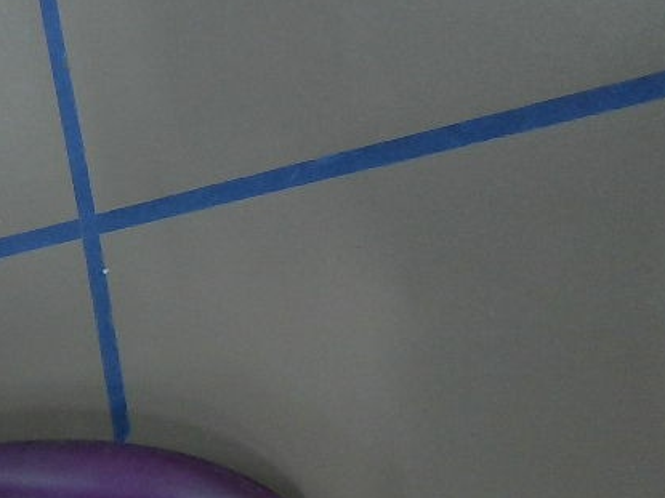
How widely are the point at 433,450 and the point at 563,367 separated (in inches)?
2.39

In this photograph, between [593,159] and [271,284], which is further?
[271,284]

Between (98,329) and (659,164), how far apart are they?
25.0 cm

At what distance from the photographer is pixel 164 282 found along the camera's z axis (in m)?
0.337

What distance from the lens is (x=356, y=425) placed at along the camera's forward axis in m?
0.313

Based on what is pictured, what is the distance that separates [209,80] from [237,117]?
2.3 cm

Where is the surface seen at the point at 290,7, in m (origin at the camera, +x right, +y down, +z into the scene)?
(-0.018, -0.106, 0.317)

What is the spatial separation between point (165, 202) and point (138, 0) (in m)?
0.098

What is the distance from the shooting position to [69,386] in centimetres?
35.3

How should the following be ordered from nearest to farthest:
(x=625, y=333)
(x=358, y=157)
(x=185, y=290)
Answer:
(x=625, y=333) → (x=358, y=157) → (x=185, y=290)

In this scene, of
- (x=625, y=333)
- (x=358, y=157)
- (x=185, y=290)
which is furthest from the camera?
(x=185, y=290)

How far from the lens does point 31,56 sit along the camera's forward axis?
1.167 ft

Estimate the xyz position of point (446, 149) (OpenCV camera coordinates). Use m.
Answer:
(0.046, -0.040, 0.300)

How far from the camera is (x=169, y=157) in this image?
33.5 cm

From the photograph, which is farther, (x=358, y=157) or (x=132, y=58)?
(x=132, y=58)

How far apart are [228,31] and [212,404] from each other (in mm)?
168

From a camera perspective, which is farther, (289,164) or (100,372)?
(100,372)

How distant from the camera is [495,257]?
0.296 meters

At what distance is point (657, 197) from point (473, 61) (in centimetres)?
8.5

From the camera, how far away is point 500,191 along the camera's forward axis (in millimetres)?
295

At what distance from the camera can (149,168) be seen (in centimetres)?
33.8

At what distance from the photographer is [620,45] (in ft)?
0.921

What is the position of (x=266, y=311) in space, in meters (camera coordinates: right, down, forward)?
(-0.029, 0.027, 0.323)
